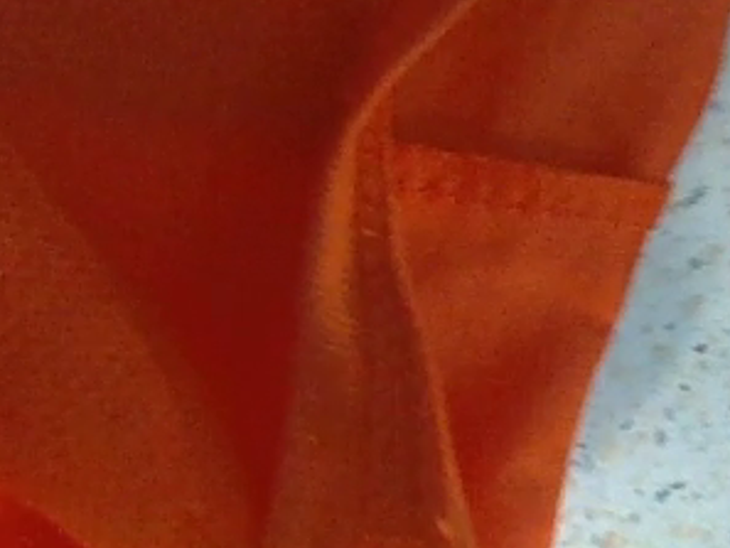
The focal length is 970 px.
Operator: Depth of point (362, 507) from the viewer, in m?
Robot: 0.099 meters
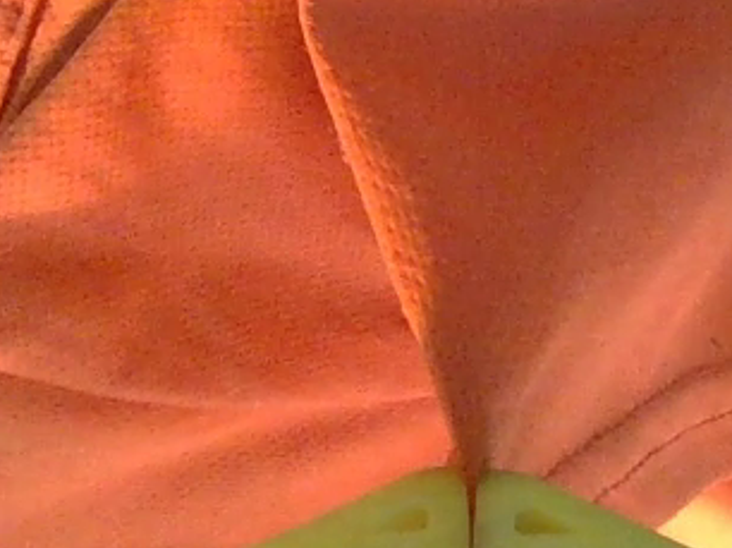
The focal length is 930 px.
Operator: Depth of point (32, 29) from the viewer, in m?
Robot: 0.139 meters
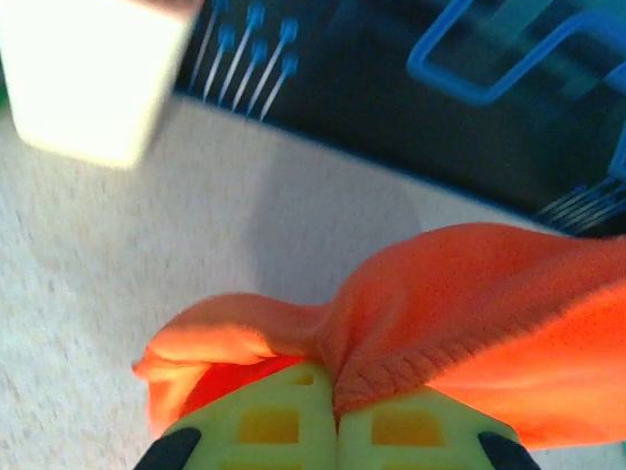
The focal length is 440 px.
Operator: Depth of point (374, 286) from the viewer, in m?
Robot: 0.104 meters
